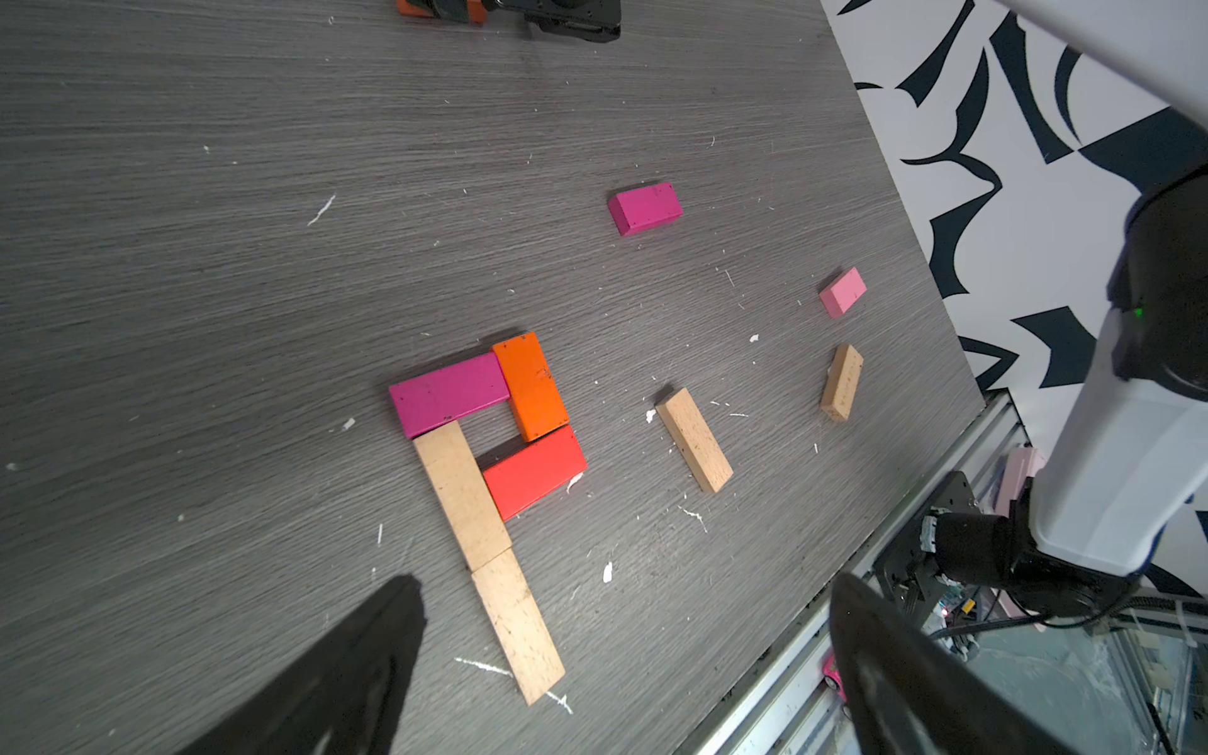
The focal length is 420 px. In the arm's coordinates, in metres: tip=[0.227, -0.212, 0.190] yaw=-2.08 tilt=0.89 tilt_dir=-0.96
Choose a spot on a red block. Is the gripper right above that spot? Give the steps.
Red block: at (531, 473)
Spot straight below the gripper: (476, 544)
Error right in the picture: about 0.028 m
Error up in the picture: about 0.036 m
Picture right, in the arm's axes = (cos(yaw), sin(yaw)) = (cos(-2.08), sin(-2.08)) = (-0.487, -0.873)
Picture up, in the arm's axes = (-sin(yaw), cos(yaw)) = (0.873, -0.487)
Move = error right * picture right + error up * picture up = 0.028 * (-0.487, -0.873) + 0.036 * (0.873, -0.487) = (0.018, -0.042) m
Goal = tip + move = (0.227, -0.212) + (0.018, -0.042) = (0.245, -0.254) m
Length of the move = sqrt(0.018^2 + (-0.042)^2) = 0.046 m
Lined up (within 0.02 m)? 0.046 >= 0.02, so no
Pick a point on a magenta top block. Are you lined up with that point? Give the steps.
Magenta top block: at (451, 395)
Spot straight below the gripper: (476, 544)
Error right in the picture: about -0.023 m
Error up in the picture: about 0.076 m
Picture right, in the arm's axes = (cos(yaw), sin(yaw)) = (cos(-2.08), sin(-2.08)) = (-0.487, -0.873)
Picture up, in the arm's axes = (-sin(yaw), cos(yaw)) = (0.873, -0.487)
Move = error right * picture right + error up * picture up = -0.023 * (-0.487, -0.873) + 0.076 * (0.873, -0.487) = (0.078, -0.017) m
Goal = tip + move = (0.227, -0.212) + (0.078, -0.017) = (0.305, -0.229) m
Length of the move = sqrt(0.078^2 + (-0.017)^2) = 0.080 m
Lined up (within 0.02 m)? 0.080 >= 0.02, so no
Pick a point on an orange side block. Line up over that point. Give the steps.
Orange side block: at (531, 387)
Spot straight below the gripper: (476, 544)
Error right in the picture: about 0.024 m
Error up in the picture: about 0.086 m
Picture right, in the arm's axes = (cos(yaw), sin(yaw)) = (cos(-2.08), sin(-2.08)) = (-0.487, -0.873)
Picture up, in the arm's axes = (-sin(yaw), cos(yaw)) = (0.873, -0.487)
Move = error right * picture right + error up * picture up = 0.024 * (-0.487, -0.873) + 0.086 * (0.873, -0.487) = (0.063, -0.063) m
Goal = tip + move = (0.227, -0.212) + (0.063, -0.063) = (0.290, -0.275) m
Length of the move = sqrt(0.063^2 + (-0.063)^2) = 0.089 m
Lined up to begin with (within 0.02 m)? 0.089 >= 0.02, so no
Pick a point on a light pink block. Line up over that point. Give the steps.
Light pink block: at (842, 292)
Spot straight below the gripper: (476, 544)
Error right in the picture: about 0.357 m
Error up in the picture: about 0.221 m
Picture right, in the arm's axes = (cos(yaw), sin(yaw)) = (cos(-2.08), sin(-2.08)) = (-0.487, -0.873)
Picture up, in the arm's axes = (-sin(yaw), cos(yaw)) = (0.873, -0.487)
Move = error right * picture right + error up * picture up = 0.357 * (-0.487, -0.873) + 0.221 * (0.873, -0.487) = (0.019, -0.419) m
Goal = tip + move = (0.227, -0.212) + (0.019, -0.419) = (0.246, -0.631) m
Length of the move = sqrt(0.019^2 + (-0.419)^2) = 0.419 m
Lined up to begin with (within 0.02 m)? 0.419 >= 0.02, so no
